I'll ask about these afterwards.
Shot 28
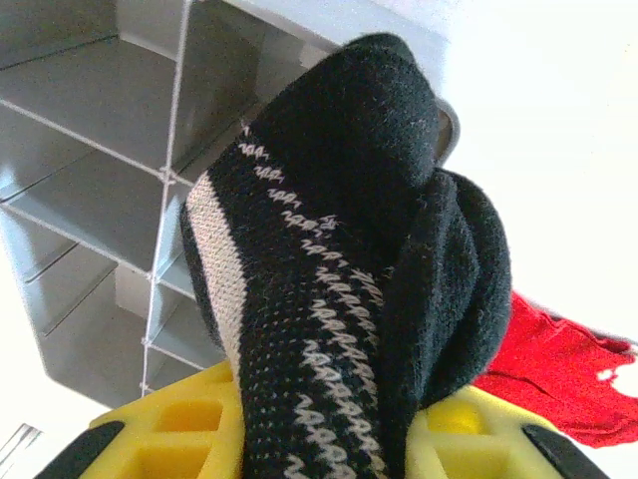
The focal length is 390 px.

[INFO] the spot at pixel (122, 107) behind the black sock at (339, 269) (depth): 8.0 centimetres.
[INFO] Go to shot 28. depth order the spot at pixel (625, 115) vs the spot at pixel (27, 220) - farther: The spot at pixel (27, 220).
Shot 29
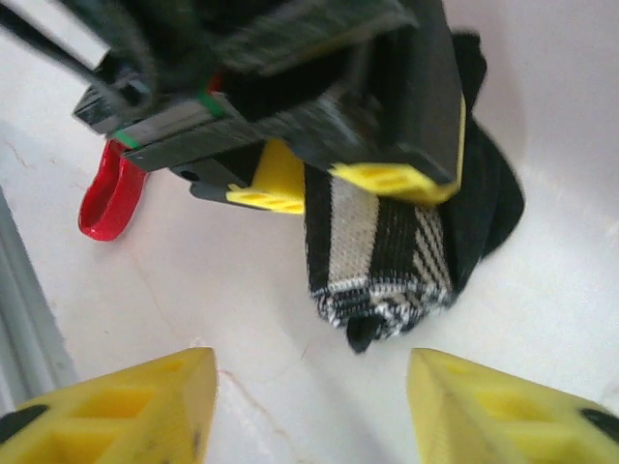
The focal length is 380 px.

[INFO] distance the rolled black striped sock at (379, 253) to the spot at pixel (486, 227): 5.1 centimetres.
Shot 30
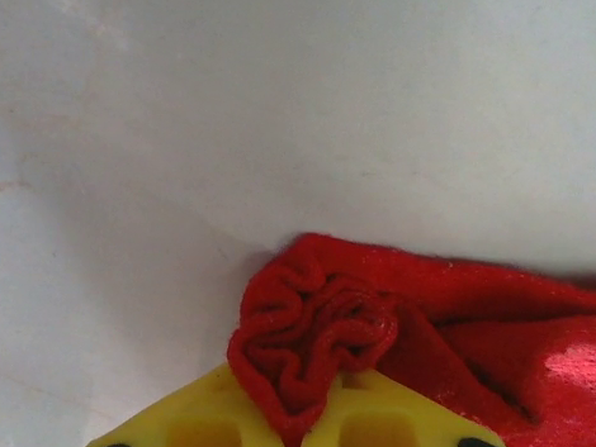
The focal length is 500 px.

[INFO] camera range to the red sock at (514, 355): 9.1 centimetres.
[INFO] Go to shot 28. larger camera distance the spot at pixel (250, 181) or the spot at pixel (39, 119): The spot at pixel (39, 119).
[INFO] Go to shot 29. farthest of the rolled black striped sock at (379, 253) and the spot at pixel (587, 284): The spot at pixel (587, 284).
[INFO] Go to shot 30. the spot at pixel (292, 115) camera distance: 6.9 centimetres.
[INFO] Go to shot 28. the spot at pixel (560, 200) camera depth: 18.0 centimetres.
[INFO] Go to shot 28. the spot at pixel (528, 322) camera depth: 22.2 centimetres.
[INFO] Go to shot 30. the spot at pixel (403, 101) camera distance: 6.7 centimetres.
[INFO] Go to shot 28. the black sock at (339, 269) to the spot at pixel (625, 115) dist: 15.3 centimetres.
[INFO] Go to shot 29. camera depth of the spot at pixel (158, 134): 9.3 centimetres.
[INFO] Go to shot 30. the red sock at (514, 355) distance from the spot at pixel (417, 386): 1.8 centimetres.
